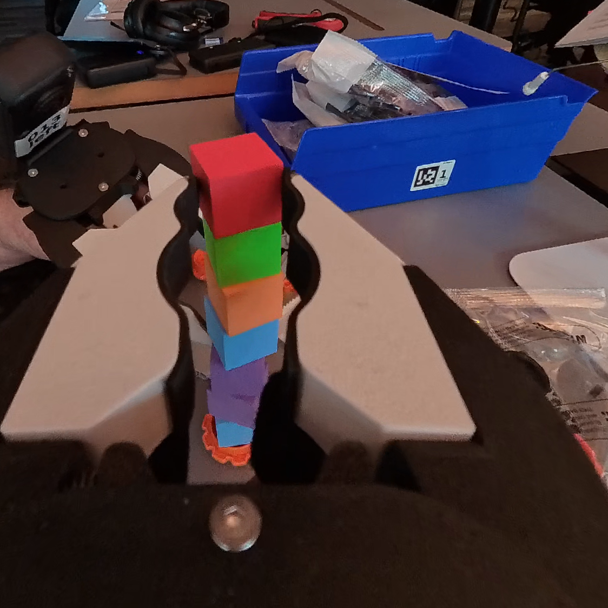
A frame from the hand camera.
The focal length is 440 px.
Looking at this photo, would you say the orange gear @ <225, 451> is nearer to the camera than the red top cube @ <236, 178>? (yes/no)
No

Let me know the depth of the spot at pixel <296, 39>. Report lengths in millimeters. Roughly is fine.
627 mm

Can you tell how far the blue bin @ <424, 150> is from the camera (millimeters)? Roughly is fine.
394 mm

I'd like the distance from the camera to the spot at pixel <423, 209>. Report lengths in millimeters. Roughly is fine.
441 mm

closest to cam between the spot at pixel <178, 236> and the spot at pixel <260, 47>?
The spot at pixel <178, 236>

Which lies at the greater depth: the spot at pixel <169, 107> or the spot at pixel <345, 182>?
The spot at pixel <169, 107>

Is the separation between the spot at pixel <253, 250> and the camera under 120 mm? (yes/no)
No

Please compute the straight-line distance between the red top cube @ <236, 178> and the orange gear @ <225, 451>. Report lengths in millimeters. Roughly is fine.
175 mm

